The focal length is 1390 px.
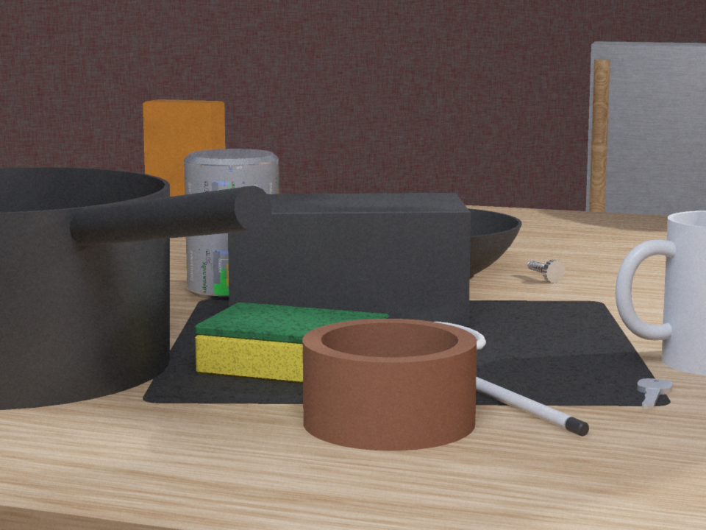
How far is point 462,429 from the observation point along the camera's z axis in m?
0.748

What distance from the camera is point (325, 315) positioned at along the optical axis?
0.892 metres

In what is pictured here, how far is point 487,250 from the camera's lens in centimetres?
111.0

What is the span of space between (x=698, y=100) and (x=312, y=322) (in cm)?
162.1

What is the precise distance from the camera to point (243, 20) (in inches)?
179.73

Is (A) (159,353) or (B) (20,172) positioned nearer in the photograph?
(A) (159,353)

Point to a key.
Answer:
(653, 390)

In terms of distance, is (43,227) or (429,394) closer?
(429,394)

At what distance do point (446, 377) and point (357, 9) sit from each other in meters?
4.087

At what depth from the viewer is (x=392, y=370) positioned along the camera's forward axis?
720 millimetres

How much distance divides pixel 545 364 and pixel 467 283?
112mm

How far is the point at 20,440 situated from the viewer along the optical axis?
74.6cm

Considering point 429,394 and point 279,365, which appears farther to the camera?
point 279,365

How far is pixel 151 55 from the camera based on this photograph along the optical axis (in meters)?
4.471

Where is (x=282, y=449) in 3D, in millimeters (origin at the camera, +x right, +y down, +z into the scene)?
(-37, 97, 732)

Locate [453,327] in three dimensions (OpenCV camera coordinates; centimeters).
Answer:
(5.7, 3.6, 79.1)

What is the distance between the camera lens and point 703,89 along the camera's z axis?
7.668ft

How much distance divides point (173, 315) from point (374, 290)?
15.7 centimetres
